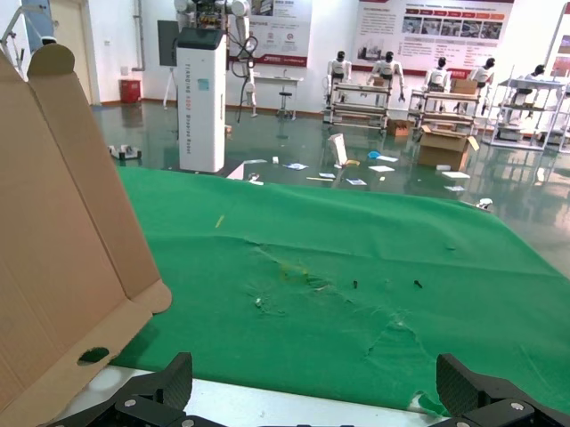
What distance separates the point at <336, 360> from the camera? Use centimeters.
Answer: 33.7 centimeters.
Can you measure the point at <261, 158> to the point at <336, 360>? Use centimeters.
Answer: 372.7 centimeters.
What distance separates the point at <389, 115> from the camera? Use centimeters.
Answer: 579.1 centimeters.
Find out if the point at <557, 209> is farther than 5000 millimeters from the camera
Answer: No.
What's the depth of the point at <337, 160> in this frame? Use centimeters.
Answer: 393.2 centimeters.
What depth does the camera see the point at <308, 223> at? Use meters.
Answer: 0.635 meters.
